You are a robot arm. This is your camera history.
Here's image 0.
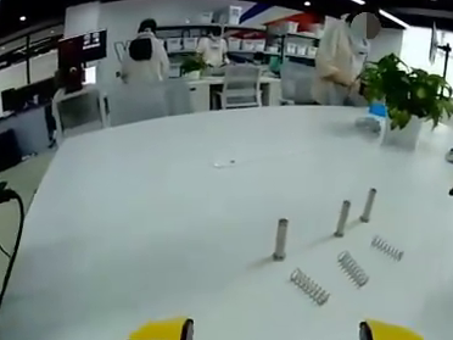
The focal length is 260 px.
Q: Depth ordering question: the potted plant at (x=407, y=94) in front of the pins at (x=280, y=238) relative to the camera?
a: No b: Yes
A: a: No
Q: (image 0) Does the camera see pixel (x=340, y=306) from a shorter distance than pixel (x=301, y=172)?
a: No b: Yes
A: b: Yes
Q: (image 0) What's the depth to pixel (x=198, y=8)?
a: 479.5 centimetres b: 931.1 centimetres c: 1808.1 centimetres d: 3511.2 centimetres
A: a: 479.5 centimetres
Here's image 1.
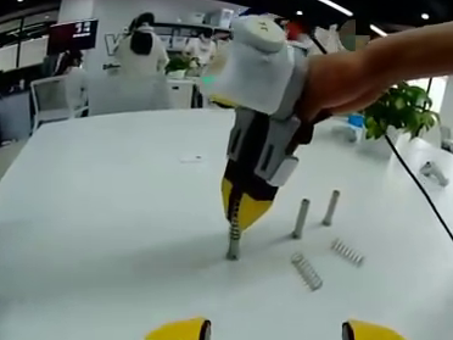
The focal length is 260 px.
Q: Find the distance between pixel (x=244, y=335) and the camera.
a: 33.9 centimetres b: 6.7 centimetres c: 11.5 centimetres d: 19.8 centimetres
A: d: 19.8 centimetres
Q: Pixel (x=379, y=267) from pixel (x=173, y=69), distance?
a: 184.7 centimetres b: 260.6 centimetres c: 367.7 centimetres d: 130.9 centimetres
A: c: 367.7 centimetres
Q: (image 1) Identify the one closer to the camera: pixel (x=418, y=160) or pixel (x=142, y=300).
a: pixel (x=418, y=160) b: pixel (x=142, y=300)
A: b: pixel (x=142, y=300)
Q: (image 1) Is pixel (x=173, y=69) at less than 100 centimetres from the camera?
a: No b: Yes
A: a: No
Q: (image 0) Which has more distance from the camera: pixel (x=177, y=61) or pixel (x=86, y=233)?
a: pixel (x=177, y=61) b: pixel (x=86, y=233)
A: a: pixel (x=177, y=61)
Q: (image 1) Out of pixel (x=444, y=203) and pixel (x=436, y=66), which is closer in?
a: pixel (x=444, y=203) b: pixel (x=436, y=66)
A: b: pixel (x=436, y=66)
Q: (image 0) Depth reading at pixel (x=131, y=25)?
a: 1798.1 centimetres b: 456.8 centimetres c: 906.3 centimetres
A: b: 456.8 centimetres
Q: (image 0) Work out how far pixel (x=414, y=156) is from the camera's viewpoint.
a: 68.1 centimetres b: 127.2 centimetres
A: a: 68.1 centimetres
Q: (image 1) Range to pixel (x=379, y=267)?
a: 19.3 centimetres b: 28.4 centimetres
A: b: 28.4 centimetres
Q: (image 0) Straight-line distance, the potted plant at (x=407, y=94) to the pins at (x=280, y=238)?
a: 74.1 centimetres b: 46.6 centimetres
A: a: 74.1 centimetres
